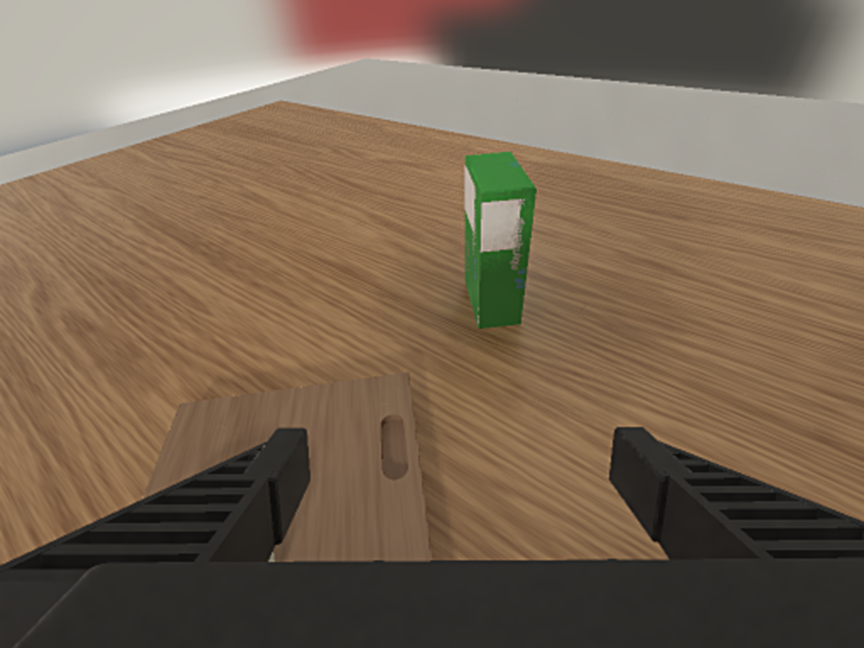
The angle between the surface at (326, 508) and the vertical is 90 deg.
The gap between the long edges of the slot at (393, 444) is 1 cm.
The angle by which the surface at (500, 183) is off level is 2 deg.
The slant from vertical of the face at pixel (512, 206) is 0 deg.
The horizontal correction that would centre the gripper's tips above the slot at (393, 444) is 4 cm.
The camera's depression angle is 41 deg.
